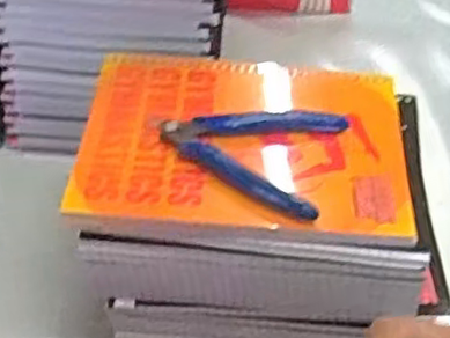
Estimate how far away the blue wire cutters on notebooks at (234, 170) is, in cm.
47.7
